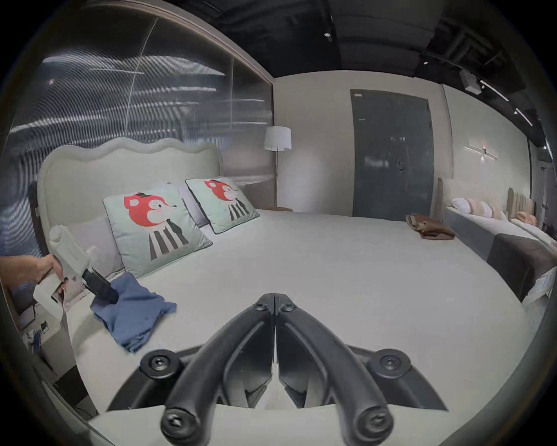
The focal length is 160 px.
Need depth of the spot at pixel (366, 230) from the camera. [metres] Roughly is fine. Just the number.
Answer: 0.86
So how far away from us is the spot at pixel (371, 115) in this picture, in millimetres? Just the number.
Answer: 2022
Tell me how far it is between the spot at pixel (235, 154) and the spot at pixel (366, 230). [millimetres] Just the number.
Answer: 1629
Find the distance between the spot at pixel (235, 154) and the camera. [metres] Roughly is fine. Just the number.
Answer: 1.80
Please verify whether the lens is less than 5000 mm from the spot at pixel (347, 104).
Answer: Yes.
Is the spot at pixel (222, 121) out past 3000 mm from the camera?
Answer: No.
